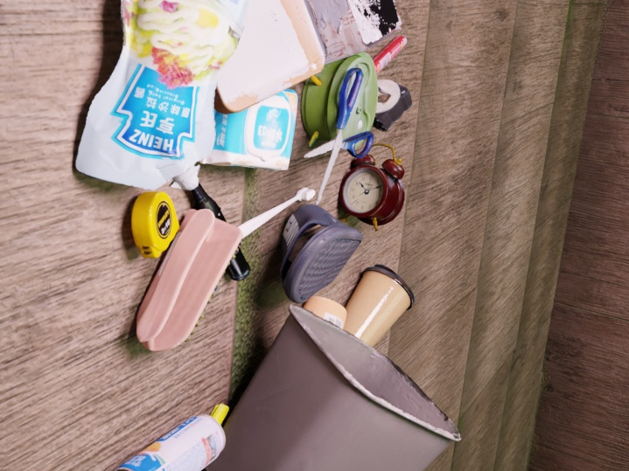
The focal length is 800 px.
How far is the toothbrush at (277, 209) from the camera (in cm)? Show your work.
Edges: (240, 232), (315, 190)
Physical span parallel to the image plane ≈ 10.3 cm
Apparent span = √((315 - 240)² + (232 - 190)²) = 86 px
Depth = focal length · physical span / apparent span = 800 · 10.3 / 86 = 95.8 cm
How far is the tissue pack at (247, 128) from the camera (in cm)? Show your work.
Edges: (203, 163), (295, 91)
Physical span parallel to the image plane ≈ 12.2 cm
Apparent span = √((295 - 203)² + (163 - 91)²) = 117 px
Depth = focal length · physical span / apparent span = 800 · 12.2 / 117 = 83.4 cm
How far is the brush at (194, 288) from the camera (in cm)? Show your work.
Edges: (218, 219), (148, 349)
Physical span parallel to the image plane ≈ 14.5 cm
Apparent span = √((218 - 148)² + (349 - 219)²) = 148 px
Depth = focal length · physical span / apparent span = 800 · 14.5 / 148 = 78.4 cm
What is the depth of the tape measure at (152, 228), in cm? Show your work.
Edges: (154, 191), (154, 258)
Physical span parallel to the image plane ≈ 6.3 cm
Apparent span = 258 - 191 = 67 px
Depth = focal length · physical span / apparent span = 800 · 6.3 / 67 = 75.2 cm
